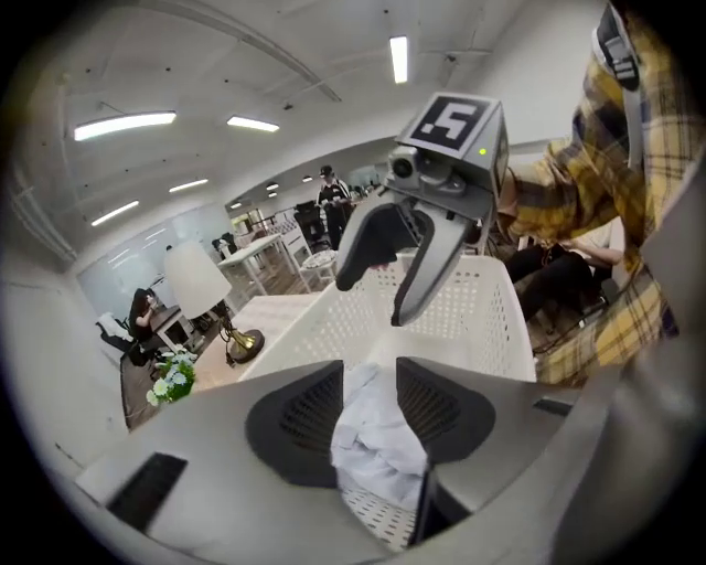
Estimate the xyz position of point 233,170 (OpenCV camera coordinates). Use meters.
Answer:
(-3.983, -3.225, 3.730)

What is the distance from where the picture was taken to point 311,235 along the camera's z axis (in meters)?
3.29

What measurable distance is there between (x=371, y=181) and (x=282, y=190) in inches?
105.18

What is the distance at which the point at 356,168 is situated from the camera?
4.15 meters

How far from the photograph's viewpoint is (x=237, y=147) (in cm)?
330.4

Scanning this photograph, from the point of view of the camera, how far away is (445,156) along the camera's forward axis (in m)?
0.10

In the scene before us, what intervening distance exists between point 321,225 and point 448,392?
3521 mm

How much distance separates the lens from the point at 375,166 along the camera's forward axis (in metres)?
4.12

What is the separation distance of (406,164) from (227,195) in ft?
21.82

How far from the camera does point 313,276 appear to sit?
2504mm

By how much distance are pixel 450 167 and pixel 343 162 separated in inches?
197.24

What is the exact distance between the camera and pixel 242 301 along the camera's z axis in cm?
236.6

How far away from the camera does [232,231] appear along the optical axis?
4733 mm

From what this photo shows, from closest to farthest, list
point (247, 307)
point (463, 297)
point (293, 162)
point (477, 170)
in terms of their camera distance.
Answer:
1. point (477, 170)
2. point (463, 297)
3. point (247, 307)
4. point (293, 162)

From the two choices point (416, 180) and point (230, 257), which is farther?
point (230, 257)

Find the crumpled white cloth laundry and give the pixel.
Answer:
(375,443)

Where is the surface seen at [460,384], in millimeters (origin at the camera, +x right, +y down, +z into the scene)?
(45, 51, 64)

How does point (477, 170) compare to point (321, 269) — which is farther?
point (321, 269)
